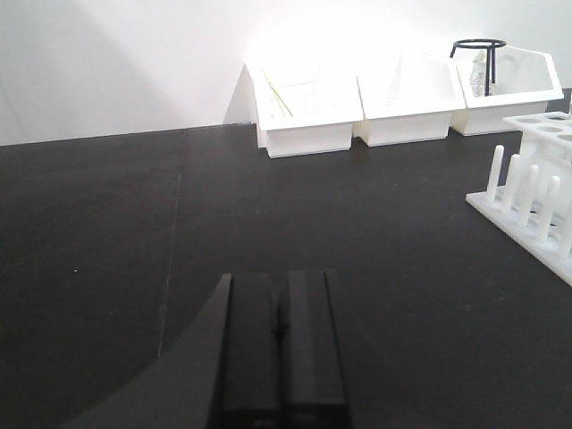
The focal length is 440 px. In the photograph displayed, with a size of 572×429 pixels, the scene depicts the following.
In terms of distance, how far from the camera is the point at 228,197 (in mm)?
567

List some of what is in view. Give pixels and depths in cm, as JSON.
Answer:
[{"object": "rack", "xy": [536, 152], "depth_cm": 44.4}]

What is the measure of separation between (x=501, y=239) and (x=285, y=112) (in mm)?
387

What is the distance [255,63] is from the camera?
780mm

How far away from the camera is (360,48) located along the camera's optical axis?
0.834 metres

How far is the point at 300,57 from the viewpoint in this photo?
81.4 cm

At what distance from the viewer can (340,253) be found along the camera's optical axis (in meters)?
0.440

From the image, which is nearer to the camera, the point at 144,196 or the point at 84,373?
the point at 84,373

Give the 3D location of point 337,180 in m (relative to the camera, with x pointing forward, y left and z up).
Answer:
(0.589, -0.081, 0.019)

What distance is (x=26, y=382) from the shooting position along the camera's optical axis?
31.9 cm

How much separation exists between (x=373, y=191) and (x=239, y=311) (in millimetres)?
477

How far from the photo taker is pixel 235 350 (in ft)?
0.280

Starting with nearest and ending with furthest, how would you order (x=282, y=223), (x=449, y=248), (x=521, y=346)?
(x=521, y=346), (x=449, y=248), (x=282, y=223)

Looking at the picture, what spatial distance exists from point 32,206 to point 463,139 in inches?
24.92

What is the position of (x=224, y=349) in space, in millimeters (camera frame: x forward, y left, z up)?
(83, 10, -29)

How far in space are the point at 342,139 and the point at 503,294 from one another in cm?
36.1

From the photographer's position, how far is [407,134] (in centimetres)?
69.2
